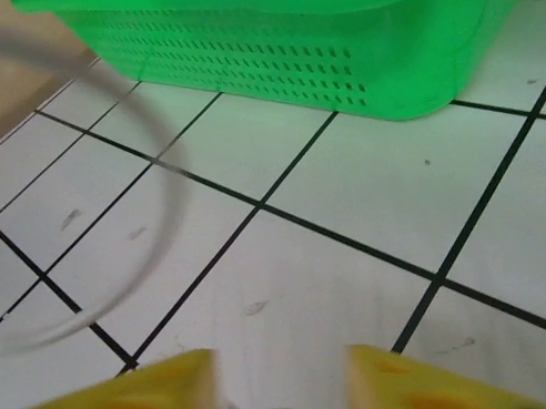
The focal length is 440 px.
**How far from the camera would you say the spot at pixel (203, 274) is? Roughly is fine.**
22 centimeters

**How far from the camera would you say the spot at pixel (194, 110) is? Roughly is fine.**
32 centimeters

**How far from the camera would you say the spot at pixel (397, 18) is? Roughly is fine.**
16 centimeters

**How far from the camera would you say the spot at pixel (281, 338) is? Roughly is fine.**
18 centimeters

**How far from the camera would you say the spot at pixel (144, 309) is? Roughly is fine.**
22 centimeters

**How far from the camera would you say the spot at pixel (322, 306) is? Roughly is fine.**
19 centimeters

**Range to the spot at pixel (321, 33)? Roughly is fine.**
19 centimeters

